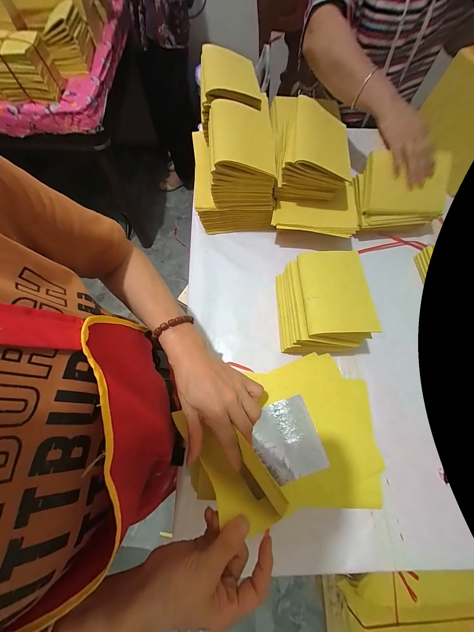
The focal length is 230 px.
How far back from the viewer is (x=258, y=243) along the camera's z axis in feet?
1.771

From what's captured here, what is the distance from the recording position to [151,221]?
1.646m

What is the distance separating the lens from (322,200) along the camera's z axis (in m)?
0.487

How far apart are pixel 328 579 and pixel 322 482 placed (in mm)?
1099

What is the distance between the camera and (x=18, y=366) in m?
0.138

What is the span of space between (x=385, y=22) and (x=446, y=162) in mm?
442

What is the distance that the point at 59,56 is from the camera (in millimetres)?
892

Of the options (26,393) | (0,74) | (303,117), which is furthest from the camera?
(0,74)

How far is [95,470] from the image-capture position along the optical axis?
0.166m

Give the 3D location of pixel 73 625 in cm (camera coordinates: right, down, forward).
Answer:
(-13.3, 25.2, 18.9)

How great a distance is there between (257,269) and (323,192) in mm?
199

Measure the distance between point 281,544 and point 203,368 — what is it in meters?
0.326

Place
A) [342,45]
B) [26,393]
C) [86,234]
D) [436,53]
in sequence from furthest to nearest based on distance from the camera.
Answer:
[436,53], [342,45], [86,234], [26,393]

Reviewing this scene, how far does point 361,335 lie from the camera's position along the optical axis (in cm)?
36.2

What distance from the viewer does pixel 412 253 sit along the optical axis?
1.762 ft

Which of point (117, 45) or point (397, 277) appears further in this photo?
point (117, 45)

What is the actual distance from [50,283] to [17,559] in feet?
0.538

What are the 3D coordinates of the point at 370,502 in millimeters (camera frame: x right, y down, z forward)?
(162, 227, 282)

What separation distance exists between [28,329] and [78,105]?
114.6cm

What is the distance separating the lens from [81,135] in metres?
0.914

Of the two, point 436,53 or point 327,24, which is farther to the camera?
point 436,53

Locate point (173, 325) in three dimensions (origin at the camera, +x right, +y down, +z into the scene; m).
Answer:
(-0.077, 0.012, 0.278)

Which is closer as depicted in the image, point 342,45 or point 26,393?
point 26,393
